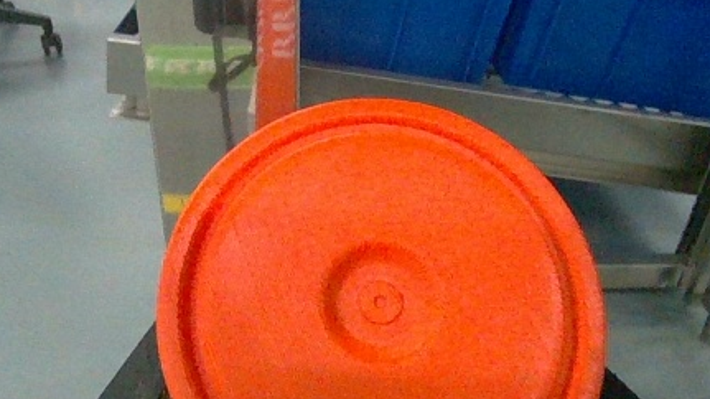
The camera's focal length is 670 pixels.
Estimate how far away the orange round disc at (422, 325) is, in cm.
6.7
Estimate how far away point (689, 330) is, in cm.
91.2
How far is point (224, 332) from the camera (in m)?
0.07
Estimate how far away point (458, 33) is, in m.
0.83
